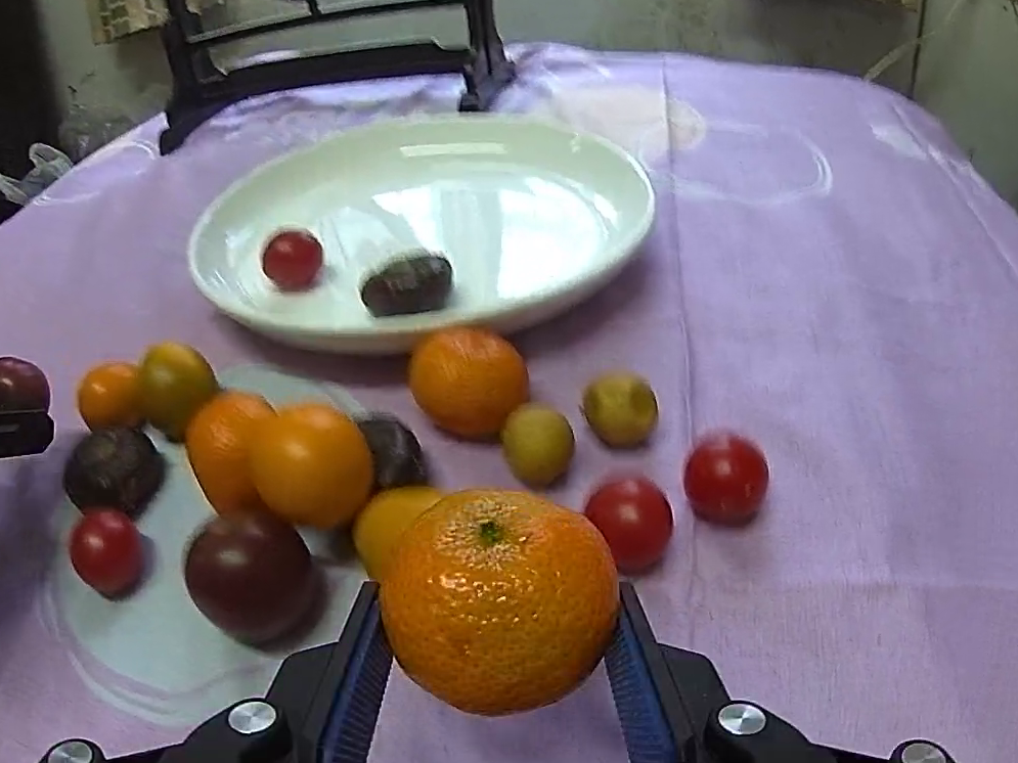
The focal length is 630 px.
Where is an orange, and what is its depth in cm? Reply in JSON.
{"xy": [498, 585], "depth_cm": 9.8}
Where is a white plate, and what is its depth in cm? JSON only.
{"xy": [538, 212], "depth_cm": 35.0}
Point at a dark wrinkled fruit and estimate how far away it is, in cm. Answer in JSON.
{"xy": [413, 285], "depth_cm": 26.8}
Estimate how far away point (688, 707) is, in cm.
7.8
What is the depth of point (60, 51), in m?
1.130
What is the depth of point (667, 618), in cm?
18.2
